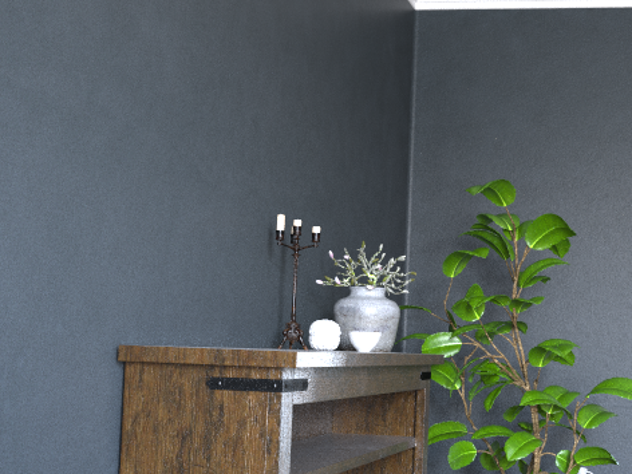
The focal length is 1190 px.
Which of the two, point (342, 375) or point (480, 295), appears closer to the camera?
point (342, 375)

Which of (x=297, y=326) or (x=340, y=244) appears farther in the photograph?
(x=340, y=244)

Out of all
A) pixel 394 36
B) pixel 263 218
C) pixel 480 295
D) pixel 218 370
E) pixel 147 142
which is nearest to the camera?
pixel 218 370

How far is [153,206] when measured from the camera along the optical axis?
3.18m

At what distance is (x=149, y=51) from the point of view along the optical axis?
315 cm

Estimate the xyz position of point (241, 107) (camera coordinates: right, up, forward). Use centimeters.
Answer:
(-23, 40, 380)

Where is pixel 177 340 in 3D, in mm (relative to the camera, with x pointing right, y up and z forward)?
(-379, -288, 3341)

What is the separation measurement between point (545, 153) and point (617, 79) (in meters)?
0.52

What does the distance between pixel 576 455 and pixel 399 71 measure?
220 cm

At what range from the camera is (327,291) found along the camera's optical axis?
474cm

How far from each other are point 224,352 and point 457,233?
3308mm

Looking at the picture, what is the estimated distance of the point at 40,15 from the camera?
2637mm

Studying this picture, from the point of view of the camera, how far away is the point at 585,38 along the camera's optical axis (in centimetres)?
594

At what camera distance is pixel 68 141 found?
2.76 m

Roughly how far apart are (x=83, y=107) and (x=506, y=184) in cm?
241

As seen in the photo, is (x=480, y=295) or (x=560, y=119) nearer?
(x=480, y=295)

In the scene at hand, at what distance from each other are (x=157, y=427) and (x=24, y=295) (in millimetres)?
551

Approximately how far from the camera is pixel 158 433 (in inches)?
116

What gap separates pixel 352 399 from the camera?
4673 millimetres

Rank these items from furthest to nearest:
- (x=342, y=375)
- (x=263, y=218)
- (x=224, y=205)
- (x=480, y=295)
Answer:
1. (x=480, y=295)
2. (x=263, y=218)
3. (x=224, y=205)
4. (x=342, y=375)

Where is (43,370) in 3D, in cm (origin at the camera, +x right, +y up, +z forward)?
(-59, -29, 266)

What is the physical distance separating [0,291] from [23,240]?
0.44 ft

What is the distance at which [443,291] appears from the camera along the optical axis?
602 cm
